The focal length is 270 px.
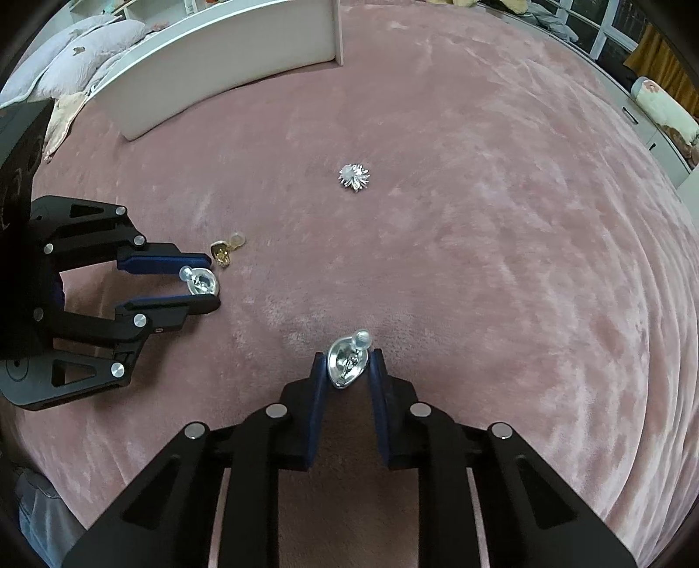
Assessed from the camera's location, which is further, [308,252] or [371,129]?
[371,129]

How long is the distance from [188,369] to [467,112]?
29.6cm

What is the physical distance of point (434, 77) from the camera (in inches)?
8.49

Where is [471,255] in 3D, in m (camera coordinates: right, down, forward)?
(0.070, -0.020, 0.142)

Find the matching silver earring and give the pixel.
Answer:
[346,364]

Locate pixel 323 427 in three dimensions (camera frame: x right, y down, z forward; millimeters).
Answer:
(-12, 62, 110)

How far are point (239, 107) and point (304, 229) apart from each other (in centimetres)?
17.5

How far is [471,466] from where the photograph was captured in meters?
0.063

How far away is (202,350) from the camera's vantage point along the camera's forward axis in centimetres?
13.0

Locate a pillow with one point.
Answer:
[78, 57]

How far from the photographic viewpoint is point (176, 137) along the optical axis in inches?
7.90

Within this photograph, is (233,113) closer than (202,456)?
No

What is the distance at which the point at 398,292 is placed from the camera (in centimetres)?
13.6

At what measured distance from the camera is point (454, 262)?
14.1 cm

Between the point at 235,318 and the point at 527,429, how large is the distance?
164 mm

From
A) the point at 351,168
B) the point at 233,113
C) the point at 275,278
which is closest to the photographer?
the point at 275,278

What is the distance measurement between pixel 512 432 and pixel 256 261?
0.486ft

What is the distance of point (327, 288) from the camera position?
139mm

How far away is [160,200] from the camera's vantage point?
17.7 cm
